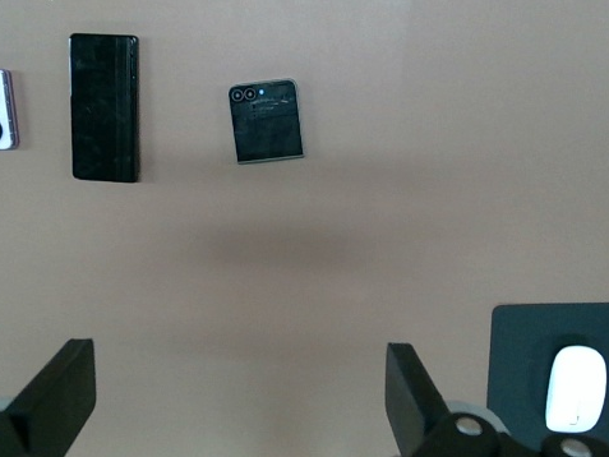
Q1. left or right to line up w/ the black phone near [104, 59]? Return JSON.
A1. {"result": "left"}

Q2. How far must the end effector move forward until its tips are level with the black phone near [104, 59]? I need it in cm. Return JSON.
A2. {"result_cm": 36.1}

